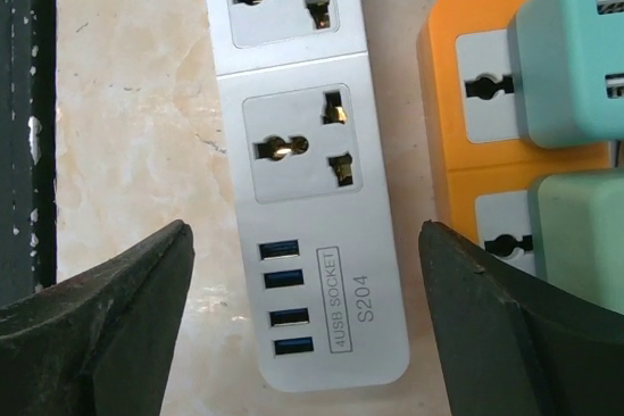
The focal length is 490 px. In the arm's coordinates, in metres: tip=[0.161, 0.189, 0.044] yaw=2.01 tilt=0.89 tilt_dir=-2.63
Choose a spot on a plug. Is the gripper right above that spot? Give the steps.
Plug: pixel (604, 68)
Where the gripper would land: (310, 229)
Offset right in the image: about 0.065 m
Offset up in the image: about 0.040 m
Image right, in the arm's axes = (cos(yaw), sin(yaw)) = (cos(2.01), sin(2.01)) = (-0.425, 0.905)
Image up, in the arm's axes = (-sin(yaw), cos(yaw)) = (-0.905, -0.425)
Move = offset right * image right + offset up * image up = 0.065 * (-0.425, 0.905) + 0.040 * (-0.905, -0.425) = (-0.064, 0.042) m
Goal = tip + move = (0.161, 0.189) + (-0.064, 0.042) = (0.097, 0.231) m
Distance to move = sqrt((-0.064)^2 + 0.042^2) = 0.077 m
Lined up (within 0.02 m)? 0.077 >= 0.02, so no
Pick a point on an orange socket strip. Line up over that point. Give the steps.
Orange socket strip: pixel (476, 168)
Where the gripper would land: (310, 229)
Offset right in the image: about 0.050 m
Offset up in the image: about 0.020 m
Image right, in the arm's axes = (cos(yaw), sin(yaw)) = (cos(2.01), sin(2.01)) = (-0.425, 0.905)
Image up, in the arm's axes = (-sin(yaw), cos(yaw)) = (-0.905, -0.425)
Move = offset right * image right + offset up * image up = 0.050 * (-0.425, 0.905) + 0.020 * (-0.905, -0.425) = (-0.039, 0.037) m
Goal = tip + move = (0.161, 0.189) + (-0.039, 0.037) = (0.122, 0.226) m
Distance to move = sqrt((-0.039)^2 + 0.037^2) = 0.054 m
Lined up before moving (within 0.02 m)? 0.054 >= 0.02, so no
